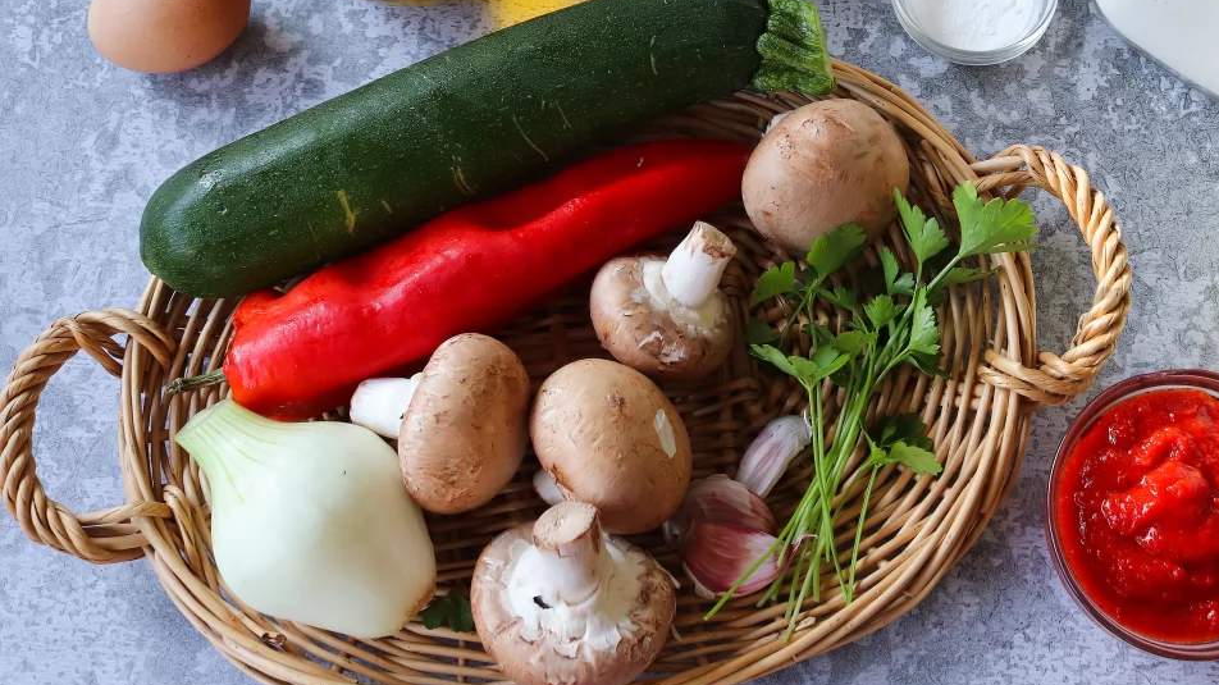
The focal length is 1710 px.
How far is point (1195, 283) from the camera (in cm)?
62.5
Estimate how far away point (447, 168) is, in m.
0.58
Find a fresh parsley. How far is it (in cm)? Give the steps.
Location: (863, 365)
Edges: (786, 631), (966, 183)
Apparent size = √((966 − 786)² + (631 − 183)²) = 483 px
Physical size ≈ 15.7 cm
Depth = focal length × physical size / apparent size = 1710 × 15.7 / 483 = 55.6 cm
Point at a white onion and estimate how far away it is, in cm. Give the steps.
Location: (310, 520)
Edges: (193, 419), (415, 612)
Apparent size = √((415 − 193)² + (612 − 419)²) = 294 px
Physical size ≈ 9.2 cm
Depth = focal length × physical size / apparent size = 1710 × 9.2 / 294 = 53.5 cm
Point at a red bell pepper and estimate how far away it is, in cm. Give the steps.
Location: (462, 274)
Edges: (172, 389), (744, 150)
Apparent size = √((744 − 172)² + (389 − 150)²) = 620 px
Physical size ≈ 20.9 cm
Depth = focal length × physical size / apparent size = 1710 × 20.9 / 620 = 57.6 cm
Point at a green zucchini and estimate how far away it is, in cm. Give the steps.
Location: (464, 128)
Edges: (145, 251), (808, 5)
Apparent size = √((808 − 145)² + (251 − 5)²) = 707 px
Physical size ≈ 23.9 cm
Depth = focal length × physical size / apparent size = 1710 × 23.9 / 707 = 57.8 cm
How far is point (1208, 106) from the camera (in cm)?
64.1
